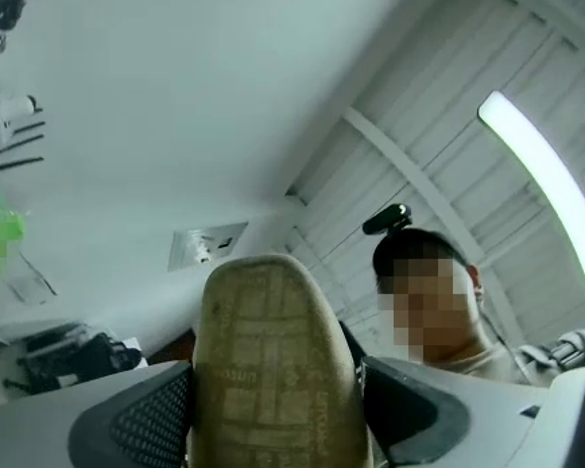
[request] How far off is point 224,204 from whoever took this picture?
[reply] 1.45m.
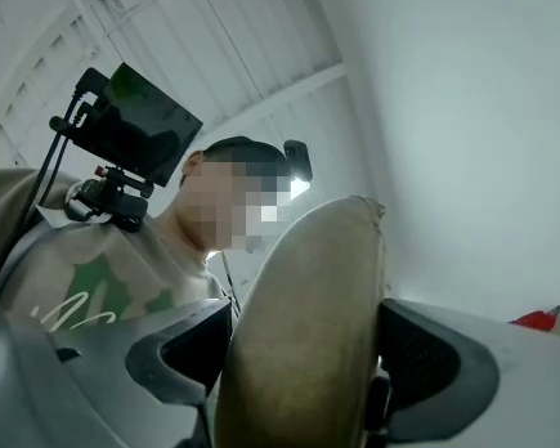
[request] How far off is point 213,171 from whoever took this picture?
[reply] 0.33m.
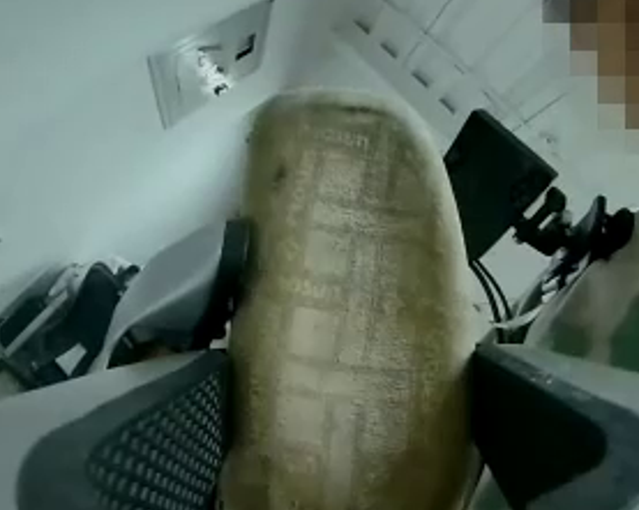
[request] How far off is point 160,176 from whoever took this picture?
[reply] 1.72m.
